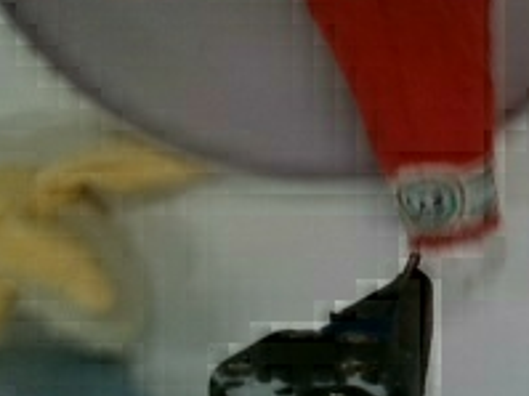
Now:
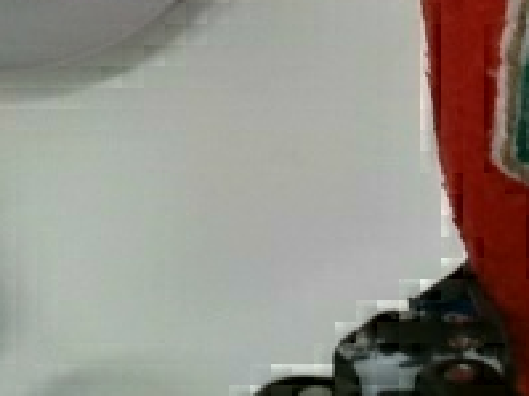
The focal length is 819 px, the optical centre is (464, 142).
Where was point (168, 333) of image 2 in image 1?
out of view
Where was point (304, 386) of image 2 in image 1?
on the gripper
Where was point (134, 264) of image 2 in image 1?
out of view
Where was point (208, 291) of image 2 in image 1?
out of view
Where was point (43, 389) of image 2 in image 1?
out of view
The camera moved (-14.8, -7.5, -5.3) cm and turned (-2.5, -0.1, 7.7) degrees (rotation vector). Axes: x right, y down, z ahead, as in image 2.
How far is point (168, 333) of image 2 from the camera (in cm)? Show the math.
Match in image 1: out of view, so can't triangulate
Depth ≈ 34.4 cm
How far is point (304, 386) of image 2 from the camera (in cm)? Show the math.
Match in image 1: it moves with the camera, so can't triangulate
Depth ≈ 10.4 cm
